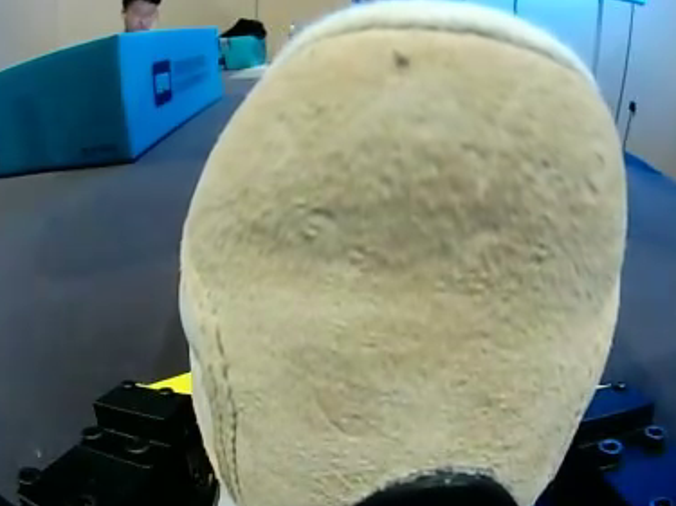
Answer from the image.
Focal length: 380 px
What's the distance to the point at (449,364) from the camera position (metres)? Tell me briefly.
In this image, the depth of the point at (449,364) is roughly 0.05 metres.
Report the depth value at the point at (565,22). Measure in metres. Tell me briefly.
From the lens, the point at (565,22) is about 1.57 metres away.
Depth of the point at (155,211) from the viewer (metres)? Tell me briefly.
The z-distance from the camera to the point at (155,211) is 0.27 metres.
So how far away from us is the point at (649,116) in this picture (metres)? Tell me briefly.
Looking through the camera, the point at (649,116) is about 1.75 metres away.
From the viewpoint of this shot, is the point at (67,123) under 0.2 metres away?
no
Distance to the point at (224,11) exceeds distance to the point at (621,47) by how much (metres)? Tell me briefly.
In this image, the point at (224,11) is behind the point at (621,47) by roughly 0.48 metres.
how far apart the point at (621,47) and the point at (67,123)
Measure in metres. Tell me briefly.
The point at (621,47) and the point at (67,123) sit about 2.63 metres from each other.
